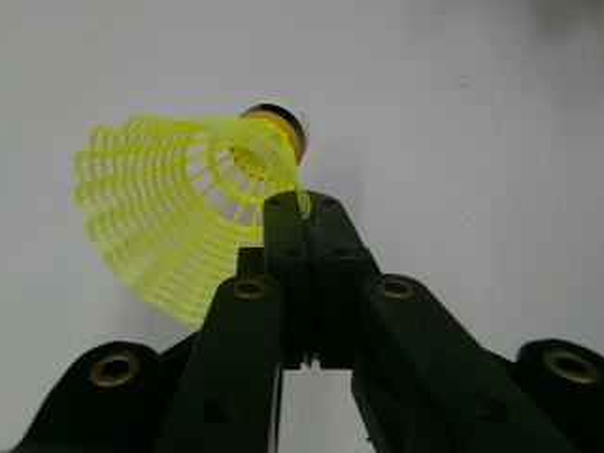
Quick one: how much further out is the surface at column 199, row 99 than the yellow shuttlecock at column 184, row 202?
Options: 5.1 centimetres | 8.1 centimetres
8.1 centimetres
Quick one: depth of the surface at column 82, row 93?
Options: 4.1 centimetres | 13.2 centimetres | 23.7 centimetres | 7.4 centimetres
23.7 centimetres
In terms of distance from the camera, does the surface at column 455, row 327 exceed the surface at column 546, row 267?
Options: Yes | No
No
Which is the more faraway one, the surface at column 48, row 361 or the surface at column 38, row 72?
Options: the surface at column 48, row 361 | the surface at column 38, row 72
the surface at column 38, row 72
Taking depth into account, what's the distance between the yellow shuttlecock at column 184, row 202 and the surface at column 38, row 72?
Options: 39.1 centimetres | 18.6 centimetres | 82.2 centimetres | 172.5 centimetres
18.6 centimetres
